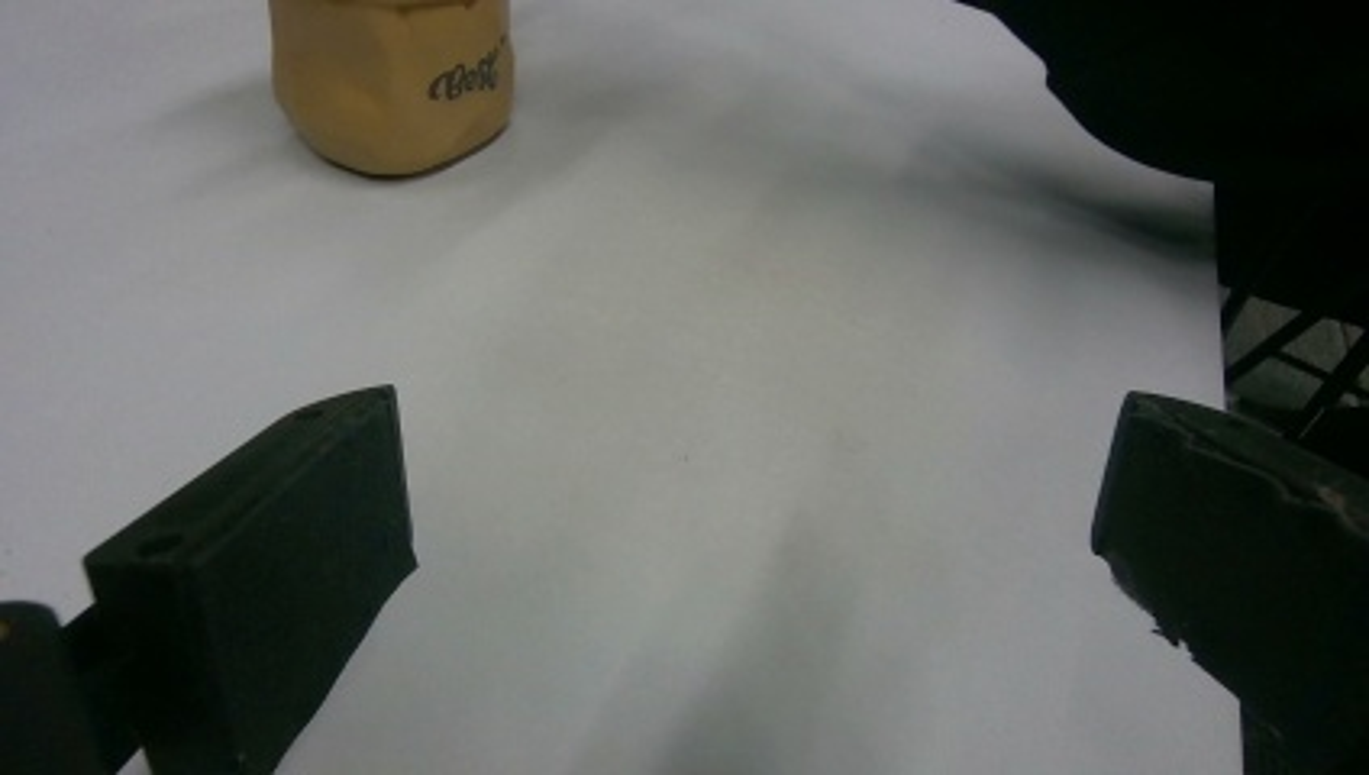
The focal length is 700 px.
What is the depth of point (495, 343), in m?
0.208
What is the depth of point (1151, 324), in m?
0.268
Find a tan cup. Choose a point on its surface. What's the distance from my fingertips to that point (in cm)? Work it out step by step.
Where the fingertips would meet: pixel (743, 435), depth ≈ 11.4 cm
Tan cup: pixel (389, 82), depth ≈ 22.4 cm
Forward = object depth - fingertip depth = 22.4 - 11.4 = 11.0 cm
Right of the fingertips ≈ -10.4 cm
Down from the fingertips ≈ -10.6 cm
Total distance = √(forward² + right² + down²) = √(11.0² + (-10.4)² + (-10.6)²) = 18.5 cm
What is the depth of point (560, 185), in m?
0.265
